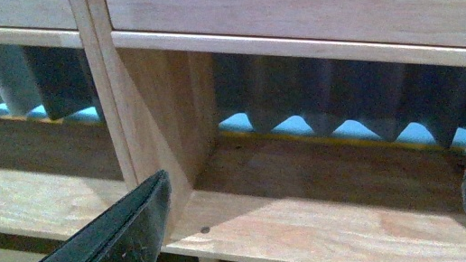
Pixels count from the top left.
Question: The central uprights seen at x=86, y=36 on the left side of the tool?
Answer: yep

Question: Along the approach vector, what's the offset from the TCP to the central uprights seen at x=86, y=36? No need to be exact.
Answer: 28cm

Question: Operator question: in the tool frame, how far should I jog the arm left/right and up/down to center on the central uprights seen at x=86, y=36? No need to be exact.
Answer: 22cm to the left / 6cm down

